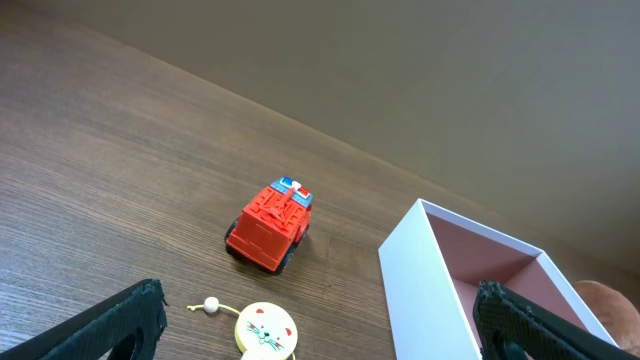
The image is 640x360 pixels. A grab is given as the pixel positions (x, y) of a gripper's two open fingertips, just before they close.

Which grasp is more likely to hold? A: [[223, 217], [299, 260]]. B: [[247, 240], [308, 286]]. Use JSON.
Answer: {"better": "A", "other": "finger_hits_object"}

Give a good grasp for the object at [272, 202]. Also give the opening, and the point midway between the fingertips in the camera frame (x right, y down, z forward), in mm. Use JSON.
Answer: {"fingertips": [[246, 198], [283, 269]], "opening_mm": 86, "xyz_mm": [-52, 46, 295]}

